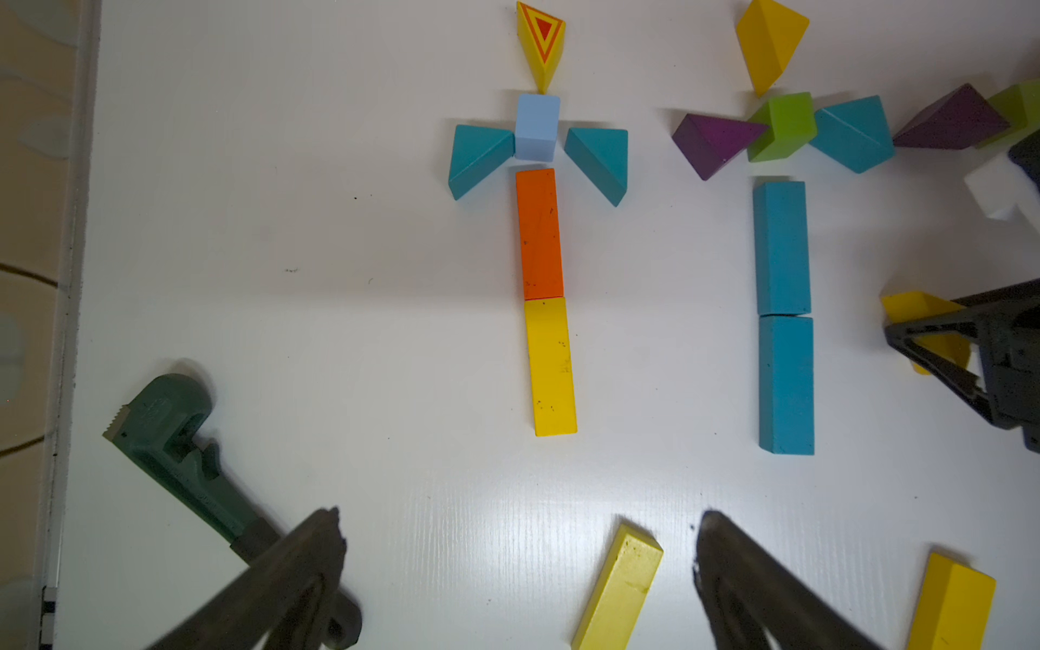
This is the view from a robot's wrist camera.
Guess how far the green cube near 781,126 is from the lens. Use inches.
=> 9.8 in, roughly.
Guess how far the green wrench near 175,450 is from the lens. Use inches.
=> 10.0 in, roughly.
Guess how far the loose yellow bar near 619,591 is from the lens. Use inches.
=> 9.7 in, roughly.
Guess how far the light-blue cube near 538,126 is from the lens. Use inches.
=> 9.9 in, roughly.
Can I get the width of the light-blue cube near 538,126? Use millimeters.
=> My estimate is 29 mm.
